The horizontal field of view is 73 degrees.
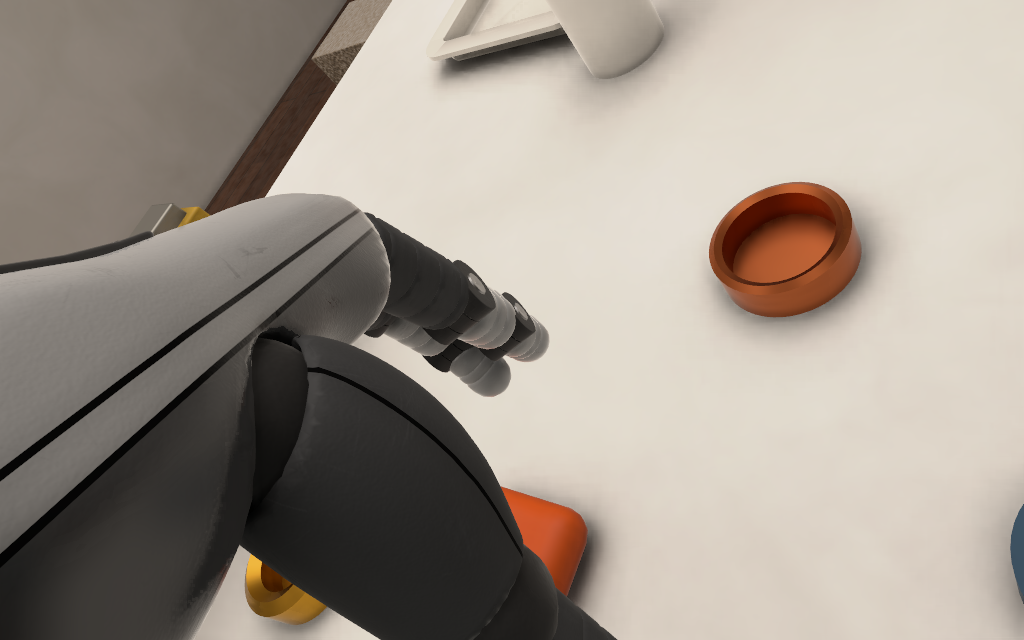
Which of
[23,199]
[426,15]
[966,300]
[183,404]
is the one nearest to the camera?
[183,404]

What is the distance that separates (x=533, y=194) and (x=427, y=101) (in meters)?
0.209

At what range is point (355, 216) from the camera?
12.8cm

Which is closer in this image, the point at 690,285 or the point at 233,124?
the point at 690,285

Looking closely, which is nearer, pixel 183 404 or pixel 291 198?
pixel 183 404

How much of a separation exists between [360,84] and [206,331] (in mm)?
688

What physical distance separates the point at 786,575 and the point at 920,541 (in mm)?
44

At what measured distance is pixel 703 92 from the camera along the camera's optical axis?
40.7cm

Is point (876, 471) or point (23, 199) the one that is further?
point (23, 199)

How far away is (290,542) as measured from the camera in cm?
8.3

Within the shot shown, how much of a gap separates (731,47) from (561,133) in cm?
11.6

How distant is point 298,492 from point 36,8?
3418mm

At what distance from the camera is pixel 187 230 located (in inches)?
3.87

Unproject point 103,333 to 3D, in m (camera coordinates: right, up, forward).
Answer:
(-0.039, -0.001, 0.066)

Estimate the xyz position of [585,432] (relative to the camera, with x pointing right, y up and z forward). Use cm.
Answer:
(3.4, -5.2, 32.6)

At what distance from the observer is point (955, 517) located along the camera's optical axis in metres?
0.227

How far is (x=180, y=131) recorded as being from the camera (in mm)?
3135

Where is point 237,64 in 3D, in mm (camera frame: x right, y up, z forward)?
(-1299, 1209, 3306)

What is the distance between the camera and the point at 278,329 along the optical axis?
9.0 centimetres

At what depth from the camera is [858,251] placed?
29.2 centimetres

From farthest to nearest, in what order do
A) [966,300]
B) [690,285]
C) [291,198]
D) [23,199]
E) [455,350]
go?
1. [23,199]
2. [690,285]
3. [966,300]
4. [455,350]
5. [291,198]

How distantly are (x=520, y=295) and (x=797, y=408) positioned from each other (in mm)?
174

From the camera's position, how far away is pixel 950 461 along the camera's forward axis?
9.29 inches
